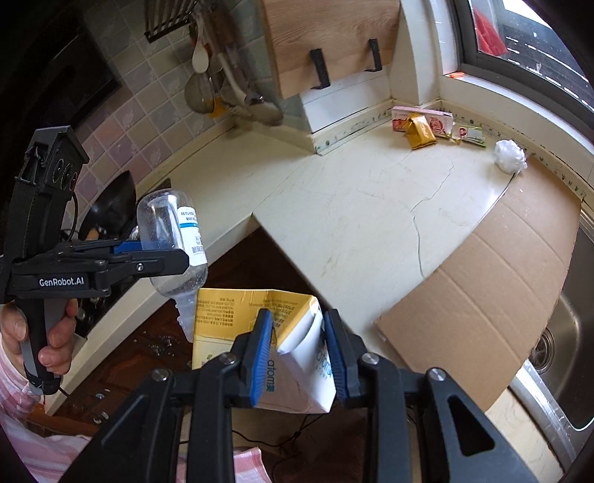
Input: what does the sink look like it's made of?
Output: shiny metal, likely stainless steel
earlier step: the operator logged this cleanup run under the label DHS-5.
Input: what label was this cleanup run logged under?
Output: DHS-5
Input: Give the depth of the small green-and-white packet seen at (472, 134) relative to the camera.
Output: Approximately 32.7 centimetres.
Input: At what distance from the camera does the spot at (216, 87) appear?
Output: Depth: 44.7 centimetres.
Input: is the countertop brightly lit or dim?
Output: brightly lit
Input: Give me the range from the camera to the spot at (436, 227).
Output: It's 26.4 centimetres away.
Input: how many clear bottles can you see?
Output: there is one clear bottle.
